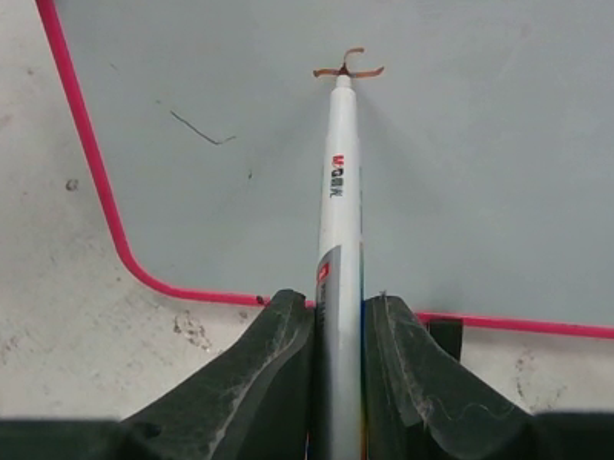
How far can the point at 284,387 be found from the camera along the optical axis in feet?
0.302

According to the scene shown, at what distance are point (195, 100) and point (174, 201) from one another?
4.7cm

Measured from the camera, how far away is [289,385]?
9.3 centimetres

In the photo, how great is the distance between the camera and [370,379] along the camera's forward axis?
109mm

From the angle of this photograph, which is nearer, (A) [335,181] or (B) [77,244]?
(A) [335,181]

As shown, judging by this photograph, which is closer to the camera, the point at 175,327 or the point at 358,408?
the point at 358,408

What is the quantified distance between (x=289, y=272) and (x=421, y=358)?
17.0cm

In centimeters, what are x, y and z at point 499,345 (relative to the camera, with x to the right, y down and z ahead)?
(8.4, 5.0, 28.3)

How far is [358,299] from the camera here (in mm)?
140

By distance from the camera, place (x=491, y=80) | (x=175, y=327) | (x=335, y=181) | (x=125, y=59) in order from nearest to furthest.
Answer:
(x=335, y=181)
(x=491, y=80)
(x=125, y=59)
(x=175, y=327)

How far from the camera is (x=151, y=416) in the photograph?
0.080 meters

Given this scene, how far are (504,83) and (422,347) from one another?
0.120m

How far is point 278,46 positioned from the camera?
0.206 m

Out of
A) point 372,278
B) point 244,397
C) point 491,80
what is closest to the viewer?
point 244,397

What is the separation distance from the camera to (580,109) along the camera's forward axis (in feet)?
0.651

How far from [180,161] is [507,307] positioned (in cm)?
13.7

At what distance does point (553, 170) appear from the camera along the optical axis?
21.4cm

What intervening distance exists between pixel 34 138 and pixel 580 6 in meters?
0.279

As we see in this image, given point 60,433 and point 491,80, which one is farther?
point 491,80

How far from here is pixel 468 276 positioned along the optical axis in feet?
0.827

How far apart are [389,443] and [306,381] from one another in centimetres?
3.8

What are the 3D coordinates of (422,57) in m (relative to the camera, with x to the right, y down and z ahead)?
(0.035, -0.052, 0.198)

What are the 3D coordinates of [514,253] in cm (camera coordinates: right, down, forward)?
(7.6, 0.9, 24.0)
